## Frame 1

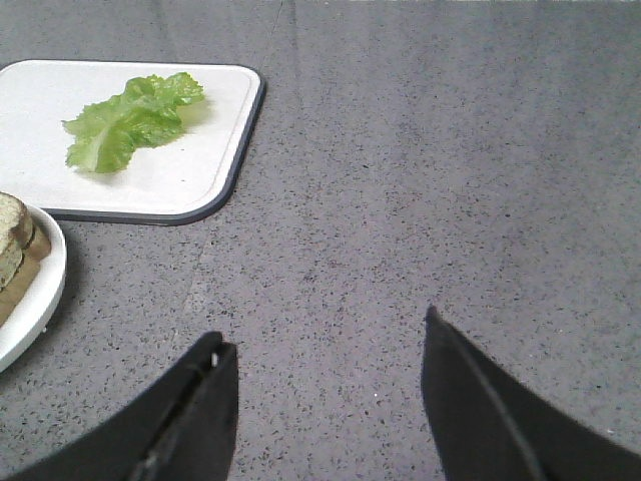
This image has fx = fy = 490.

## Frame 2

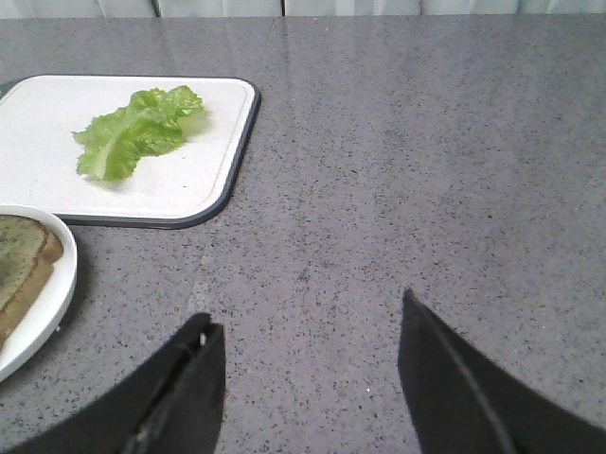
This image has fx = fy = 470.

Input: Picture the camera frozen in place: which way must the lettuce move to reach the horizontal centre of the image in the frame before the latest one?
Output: Right.
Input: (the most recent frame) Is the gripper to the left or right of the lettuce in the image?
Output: Right.
